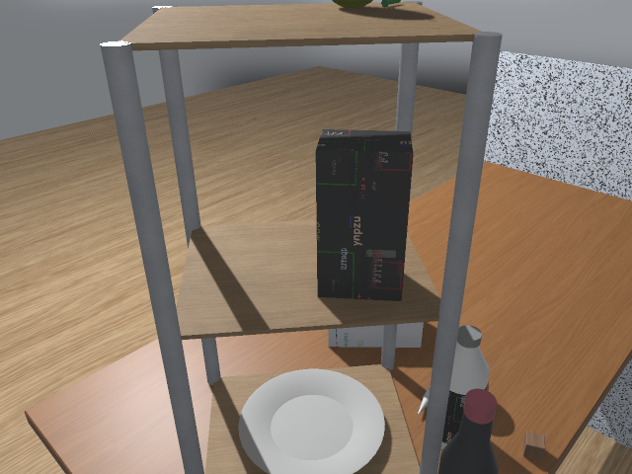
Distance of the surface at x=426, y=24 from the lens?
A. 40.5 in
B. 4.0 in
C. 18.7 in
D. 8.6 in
C. 18.7 in
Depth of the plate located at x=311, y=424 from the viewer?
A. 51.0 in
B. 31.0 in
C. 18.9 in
B. 31.0 in
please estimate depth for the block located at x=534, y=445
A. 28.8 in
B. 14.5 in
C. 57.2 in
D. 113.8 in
A. 28.8 in
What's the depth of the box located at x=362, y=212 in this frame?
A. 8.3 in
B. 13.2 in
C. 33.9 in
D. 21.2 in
D. 21.2 in
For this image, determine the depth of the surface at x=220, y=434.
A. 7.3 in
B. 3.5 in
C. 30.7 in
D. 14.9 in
C. 30.7 in
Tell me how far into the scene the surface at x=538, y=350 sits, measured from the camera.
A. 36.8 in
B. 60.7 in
A. 36.8 in
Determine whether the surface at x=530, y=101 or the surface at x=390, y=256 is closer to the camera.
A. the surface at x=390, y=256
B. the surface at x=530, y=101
A. the surface at x=390, y=256
